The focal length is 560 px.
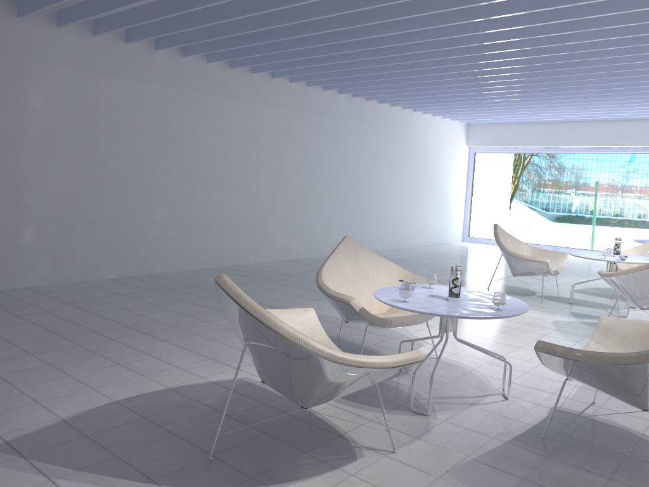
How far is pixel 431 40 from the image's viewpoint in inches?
215

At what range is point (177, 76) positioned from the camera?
634cm

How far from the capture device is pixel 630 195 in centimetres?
1136

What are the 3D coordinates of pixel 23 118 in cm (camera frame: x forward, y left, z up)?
(517, 277, 115)

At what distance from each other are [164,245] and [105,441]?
4.25m

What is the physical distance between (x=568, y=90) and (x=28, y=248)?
21.7 feet

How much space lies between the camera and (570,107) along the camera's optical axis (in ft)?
29.4

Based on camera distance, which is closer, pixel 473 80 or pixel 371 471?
pixel 371 471

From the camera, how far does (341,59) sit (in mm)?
6200

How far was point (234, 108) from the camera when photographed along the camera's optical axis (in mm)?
6994

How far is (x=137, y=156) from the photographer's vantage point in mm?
6074

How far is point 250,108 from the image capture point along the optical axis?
719cm

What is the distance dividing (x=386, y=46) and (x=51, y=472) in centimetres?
460

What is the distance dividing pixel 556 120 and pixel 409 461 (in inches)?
379

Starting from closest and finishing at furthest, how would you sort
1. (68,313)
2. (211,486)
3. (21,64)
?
1. (211,486)
2. (68,313)
3. (21,64)

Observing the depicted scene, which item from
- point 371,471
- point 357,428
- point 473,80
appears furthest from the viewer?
point 473,80

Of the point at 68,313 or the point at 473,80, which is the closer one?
the point at 68,313

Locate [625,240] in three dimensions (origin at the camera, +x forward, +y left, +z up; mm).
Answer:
(11462, -6133, 71)

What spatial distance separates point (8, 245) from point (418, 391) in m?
4.09

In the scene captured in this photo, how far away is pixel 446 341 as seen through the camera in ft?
9.90

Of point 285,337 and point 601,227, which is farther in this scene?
point 601,227

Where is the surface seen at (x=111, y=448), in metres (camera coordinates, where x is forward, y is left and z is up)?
(2.31, 0.88, -0.84)

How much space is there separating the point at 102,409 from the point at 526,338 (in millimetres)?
3117
